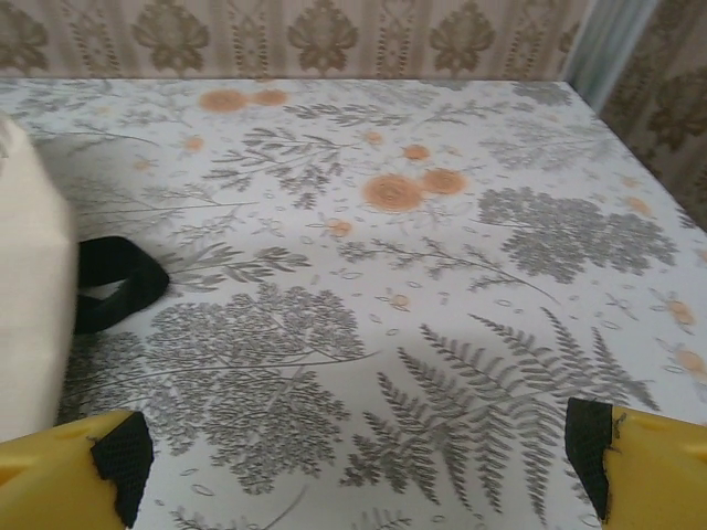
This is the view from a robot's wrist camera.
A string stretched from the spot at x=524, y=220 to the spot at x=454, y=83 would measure 7.7 inches.
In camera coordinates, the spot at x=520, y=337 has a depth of 9.1 inches.
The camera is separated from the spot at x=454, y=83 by 16.6 inches.
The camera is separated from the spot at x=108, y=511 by 3.1 inches.
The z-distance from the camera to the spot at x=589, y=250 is 11.0 inches.
